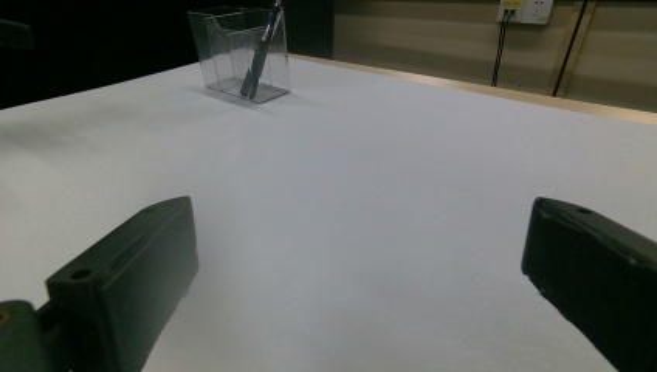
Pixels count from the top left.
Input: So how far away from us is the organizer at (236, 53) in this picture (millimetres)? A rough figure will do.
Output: 404
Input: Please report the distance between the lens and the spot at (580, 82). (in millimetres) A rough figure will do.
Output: 1233
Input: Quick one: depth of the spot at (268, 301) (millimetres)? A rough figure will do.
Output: 181
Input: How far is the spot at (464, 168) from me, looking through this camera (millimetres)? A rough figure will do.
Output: 281
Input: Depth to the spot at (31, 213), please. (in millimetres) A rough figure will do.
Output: 258
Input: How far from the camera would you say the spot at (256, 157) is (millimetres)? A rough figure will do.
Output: 313
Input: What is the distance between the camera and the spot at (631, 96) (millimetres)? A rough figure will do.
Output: 1166
